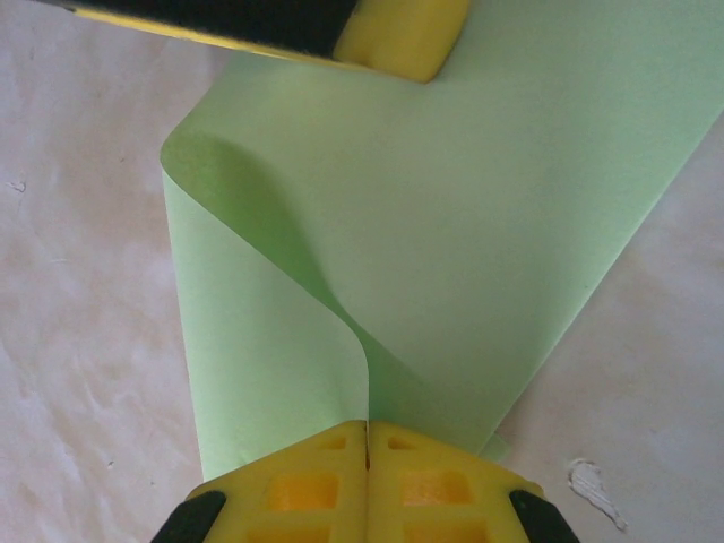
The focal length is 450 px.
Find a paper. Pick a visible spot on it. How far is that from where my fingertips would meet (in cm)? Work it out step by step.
Where the fingertips would meet: pixel (365, 444), depth ≈ 9.3 cm
Paper: pixel (454, 214), depth ≈ 8.8 cm
Forward = object depth − fingertip depth = 8.8 − 9.3 = -0.5 cm
Right of the fingertips ≈ 1.7 cm
Down from the fingertips ≈ -4.7 cm
Distance = √(forward² + right² + down²) = √((-0.5)² + 1.7² + (-4.7)²) = 5.0 cm
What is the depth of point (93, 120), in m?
0.131
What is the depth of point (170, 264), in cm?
11.8
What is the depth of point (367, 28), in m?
0.056
